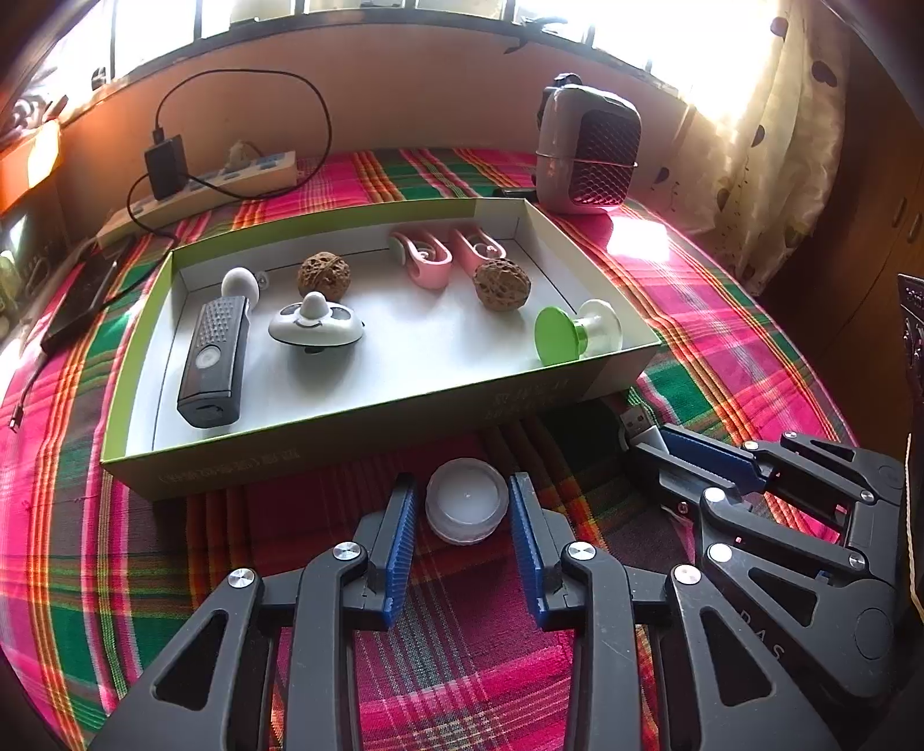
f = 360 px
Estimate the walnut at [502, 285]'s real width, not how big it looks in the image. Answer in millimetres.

28 millimetres

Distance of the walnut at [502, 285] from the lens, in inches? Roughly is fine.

7 inches

